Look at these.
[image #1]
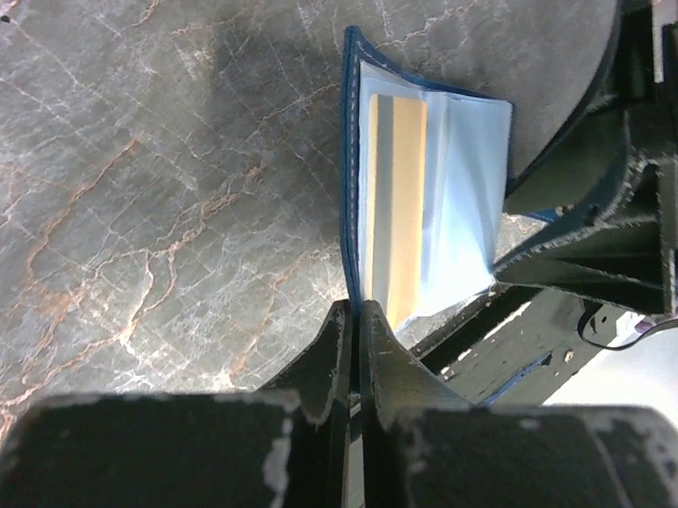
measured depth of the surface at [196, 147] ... 17.6 cm
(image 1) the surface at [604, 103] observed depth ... 19.1 cm
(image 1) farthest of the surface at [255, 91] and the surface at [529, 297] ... the surface at [529, 297]
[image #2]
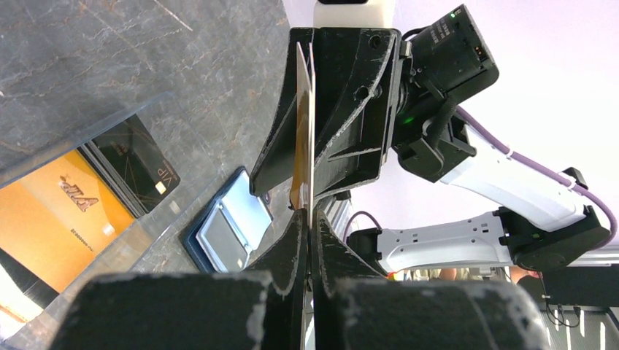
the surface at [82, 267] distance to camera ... 24.9 cm
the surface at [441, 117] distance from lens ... 29.4 cm
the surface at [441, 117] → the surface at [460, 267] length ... 30.6 cm
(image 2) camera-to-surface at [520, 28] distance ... 60.0 cm
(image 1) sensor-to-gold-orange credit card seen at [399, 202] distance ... 19.1 cm
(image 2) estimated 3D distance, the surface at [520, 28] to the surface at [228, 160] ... 59.7 cm
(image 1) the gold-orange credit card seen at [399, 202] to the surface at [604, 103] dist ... 9.9 cm
